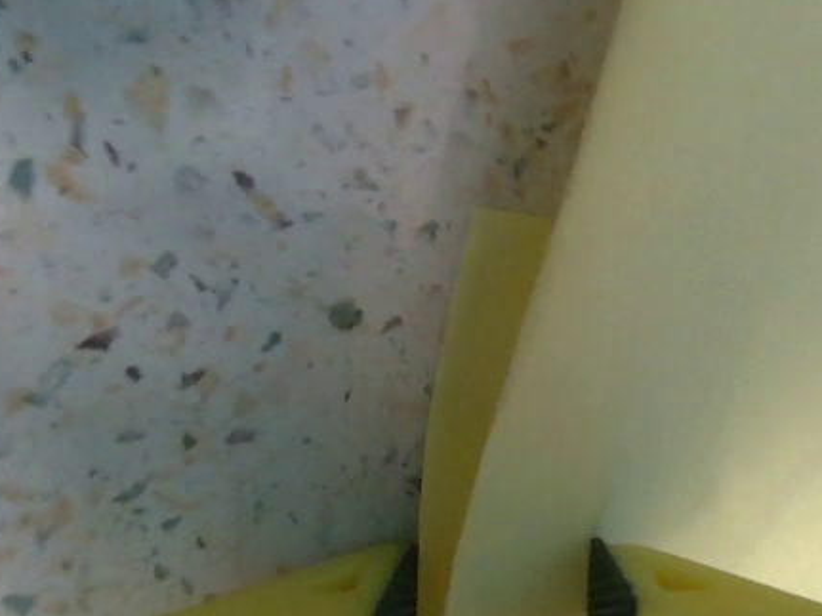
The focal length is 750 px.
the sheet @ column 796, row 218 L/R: right
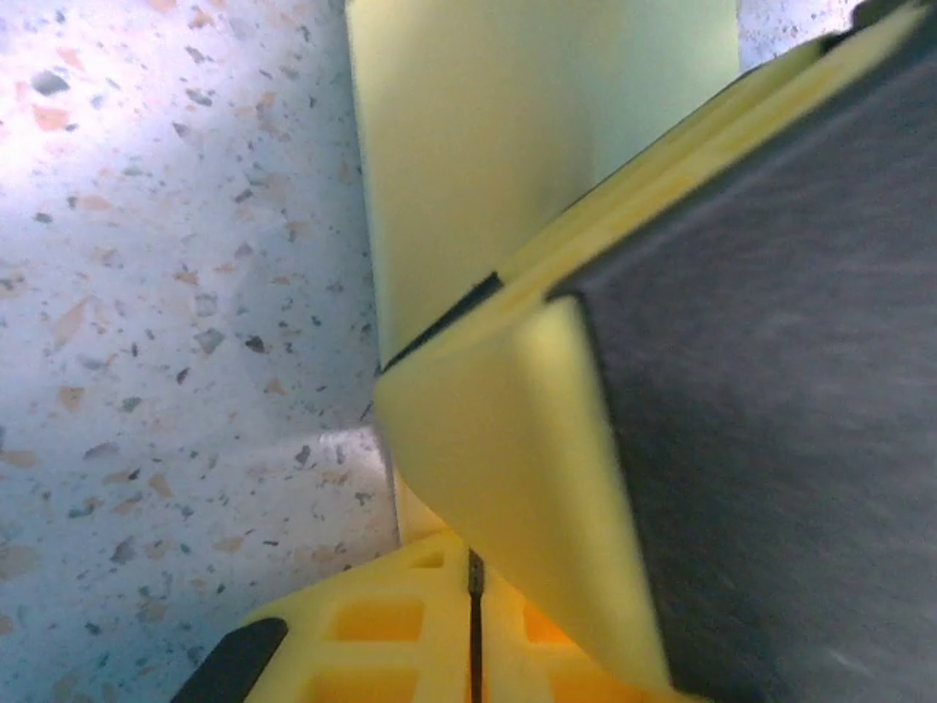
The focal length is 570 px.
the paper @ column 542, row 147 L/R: right
